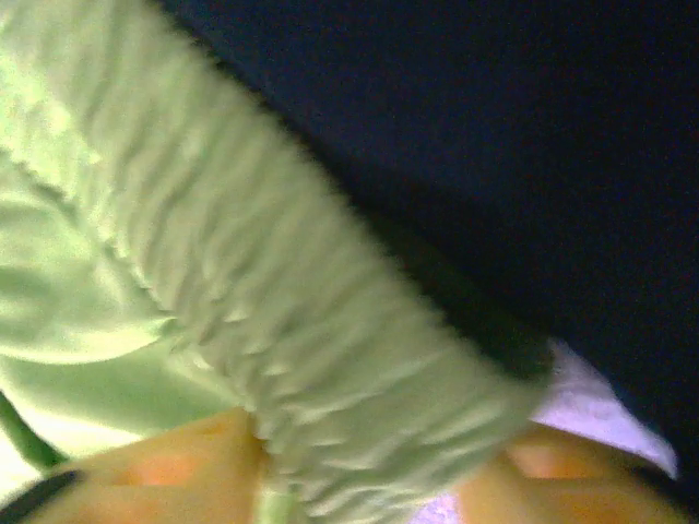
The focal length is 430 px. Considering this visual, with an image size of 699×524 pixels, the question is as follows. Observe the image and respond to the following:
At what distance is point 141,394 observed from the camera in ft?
0.34

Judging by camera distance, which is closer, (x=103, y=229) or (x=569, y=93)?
(x=569, y=93)

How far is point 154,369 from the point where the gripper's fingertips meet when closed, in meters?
0.05

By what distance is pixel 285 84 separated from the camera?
7.0 centimetres

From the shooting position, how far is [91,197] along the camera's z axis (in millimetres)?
84

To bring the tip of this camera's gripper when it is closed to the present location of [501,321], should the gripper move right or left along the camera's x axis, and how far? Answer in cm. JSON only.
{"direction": "right", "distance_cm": 2.7}

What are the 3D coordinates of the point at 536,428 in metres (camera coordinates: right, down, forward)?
(0.033, 0.029, 0.075)

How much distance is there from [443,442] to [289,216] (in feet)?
0.15

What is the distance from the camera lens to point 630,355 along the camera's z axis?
3.20 inches

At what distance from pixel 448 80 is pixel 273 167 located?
3.1 centimetres

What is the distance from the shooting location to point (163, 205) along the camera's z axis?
0.08 meters

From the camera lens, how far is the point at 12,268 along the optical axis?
0.322 feet

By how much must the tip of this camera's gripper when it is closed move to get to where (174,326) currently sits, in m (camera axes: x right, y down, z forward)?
(-0.042, -0.020, 0.005)

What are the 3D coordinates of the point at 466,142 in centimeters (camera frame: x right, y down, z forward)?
(1.8, -1.9, 6.7)

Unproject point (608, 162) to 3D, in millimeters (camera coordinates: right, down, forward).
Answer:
(40, -16, 65)

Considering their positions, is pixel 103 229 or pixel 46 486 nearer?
pixel 46 486

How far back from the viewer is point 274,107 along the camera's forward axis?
7.2 cm

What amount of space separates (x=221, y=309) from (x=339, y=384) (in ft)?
0.08

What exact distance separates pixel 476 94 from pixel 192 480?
0.07m

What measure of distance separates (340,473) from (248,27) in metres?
0.07

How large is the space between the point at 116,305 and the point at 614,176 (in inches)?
4.01

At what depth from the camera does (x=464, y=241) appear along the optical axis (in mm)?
75

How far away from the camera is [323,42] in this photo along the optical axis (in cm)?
6.8
